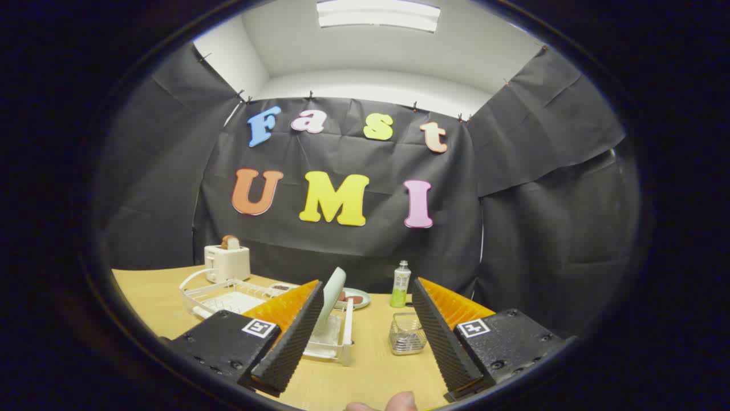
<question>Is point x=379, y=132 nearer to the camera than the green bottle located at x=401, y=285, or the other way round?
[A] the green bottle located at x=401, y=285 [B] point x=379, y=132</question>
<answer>[A] the green bottle located at x=401, y=285</answer>
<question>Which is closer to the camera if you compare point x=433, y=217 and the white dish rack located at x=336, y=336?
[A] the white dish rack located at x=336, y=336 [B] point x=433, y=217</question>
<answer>[A] the white dish rack located at x=336, y=336</answer>
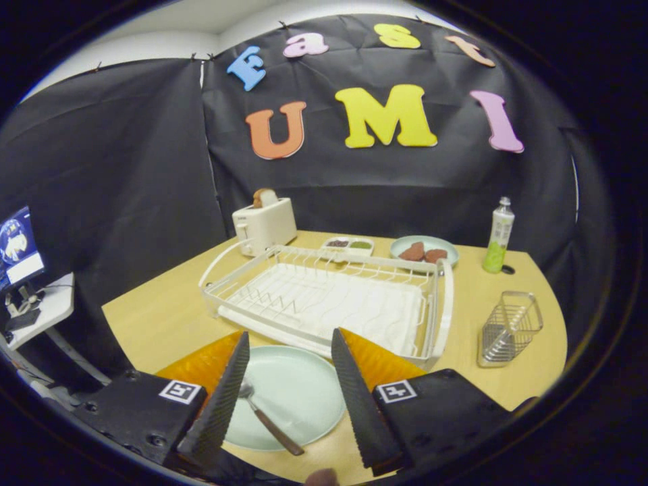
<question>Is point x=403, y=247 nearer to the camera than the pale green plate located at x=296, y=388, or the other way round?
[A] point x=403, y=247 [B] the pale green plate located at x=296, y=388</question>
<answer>[B] the pale green plate located at x=296, y=388</answer>
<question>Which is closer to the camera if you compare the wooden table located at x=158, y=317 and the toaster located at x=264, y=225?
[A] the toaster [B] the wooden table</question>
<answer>[B] the wooden table</answer>
